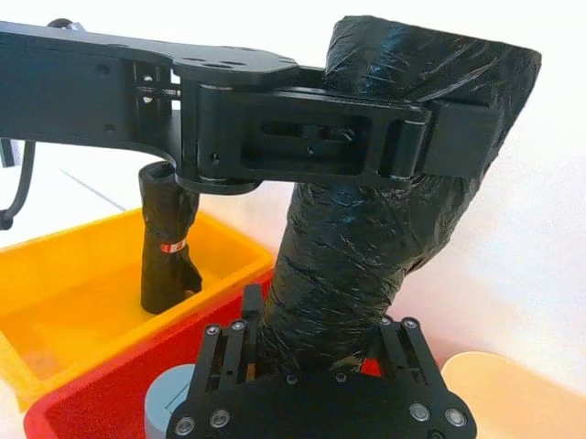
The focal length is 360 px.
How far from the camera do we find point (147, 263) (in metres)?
0.349

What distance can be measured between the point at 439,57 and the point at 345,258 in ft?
0.193

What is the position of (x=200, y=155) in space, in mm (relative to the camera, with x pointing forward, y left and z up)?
(70, 18, 12)

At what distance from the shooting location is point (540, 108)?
239mm

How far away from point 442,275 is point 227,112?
29.6 centimetres

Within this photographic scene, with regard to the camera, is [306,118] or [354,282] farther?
[354,282]

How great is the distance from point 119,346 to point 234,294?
0.104 meters

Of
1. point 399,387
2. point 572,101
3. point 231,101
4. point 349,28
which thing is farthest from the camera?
point 572,101

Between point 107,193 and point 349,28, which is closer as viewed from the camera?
point 349,28

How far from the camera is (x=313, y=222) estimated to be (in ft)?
0.353

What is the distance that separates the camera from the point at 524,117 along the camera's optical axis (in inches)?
9.68

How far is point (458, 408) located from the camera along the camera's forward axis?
0.102 metres

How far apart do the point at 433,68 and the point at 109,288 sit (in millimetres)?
408

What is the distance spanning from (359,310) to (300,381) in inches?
1.18

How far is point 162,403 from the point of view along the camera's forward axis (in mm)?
209

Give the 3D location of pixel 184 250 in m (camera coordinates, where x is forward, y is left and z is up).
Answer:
(0.354, 0.108, -0.030)

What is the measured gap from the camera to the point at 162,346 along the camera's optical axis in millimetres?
268

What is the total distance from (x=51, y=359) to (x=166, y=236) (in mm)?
144

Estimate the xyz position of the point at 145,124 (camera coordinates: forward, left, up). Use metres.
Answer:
(0.087, 0.036, 0.023)

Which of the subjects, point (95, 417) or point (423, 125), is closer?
point (423, 125)

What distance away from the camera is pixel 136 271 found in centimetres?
42.9

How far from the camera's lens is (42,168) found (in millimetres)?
632

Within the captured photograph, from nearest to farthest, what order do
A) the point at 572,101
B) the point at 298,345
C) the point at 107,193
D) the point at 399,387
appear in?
1. the point at 399,387
2. the point at 298,345
3. the point at 572,101
4. the point at 107,193
